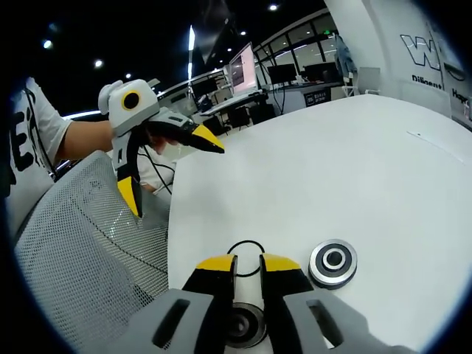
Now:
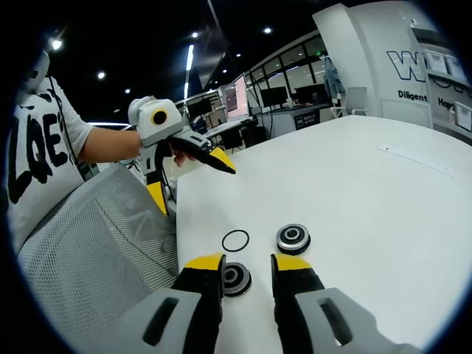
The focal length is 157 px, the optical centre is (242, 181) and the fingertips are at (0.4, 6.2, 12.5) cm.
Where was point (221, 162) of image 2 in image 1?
[207, 141]
